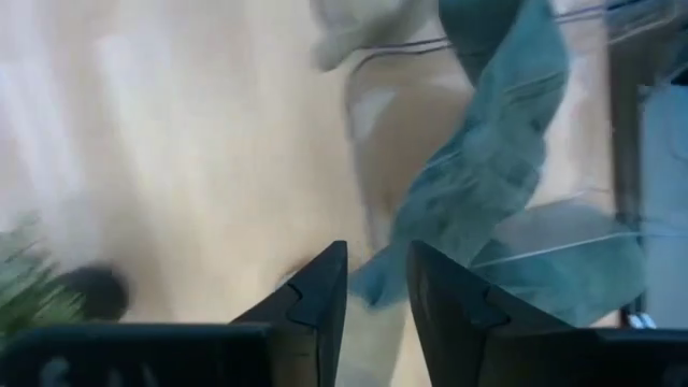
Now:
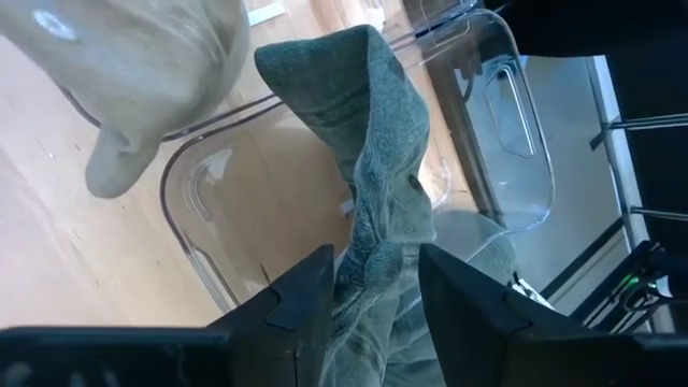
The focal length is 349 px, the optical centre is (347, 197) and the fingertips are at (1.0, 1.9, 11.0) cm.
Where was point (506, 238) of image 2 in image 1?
[636, 243]
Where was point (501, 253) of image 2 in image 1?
[623, 259]
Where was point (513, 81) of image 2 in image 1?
out of view
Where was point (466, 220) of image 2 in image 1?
[592, 216]
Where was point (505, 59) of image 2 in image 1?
out of view
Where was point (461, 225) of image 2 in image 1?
[587, 217]
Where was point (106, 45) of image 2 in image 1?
out of view
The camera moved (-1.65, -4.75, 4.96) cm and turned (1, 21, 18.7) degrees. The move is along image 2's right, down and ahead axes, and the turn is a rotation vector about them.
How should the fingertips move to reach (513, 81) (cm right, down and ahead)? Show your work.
In image 1: out of view, so can't triangulate
Estimated depth ≈ 27.8 cm
Right of the camera ≈ 13.4 cm
Down from the camera ≈ -9.3 cm
Offset = (right, down, depth) - fingertips = (13.4, -9.3, 27.8) - (1.0, 1.9, 11.0) = (12.4, -11.2, 16.8) cm
Between the fingers? no
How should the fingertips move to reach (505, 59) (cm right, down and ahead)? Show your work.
In image 1: out of view, so can't triangulate
Estimated depth ≈ 27.5 cm
Right of the camera ≈ 12.6 cm
Down from the camera ≈ -10.9 cm
Offset = (right, down, depth) - fingertips = (12.6, -10.9, 27.5) - (1.0, 1.9, 11.0) = (11.6, -12.8, 16.5) cm
Between the fingers? no
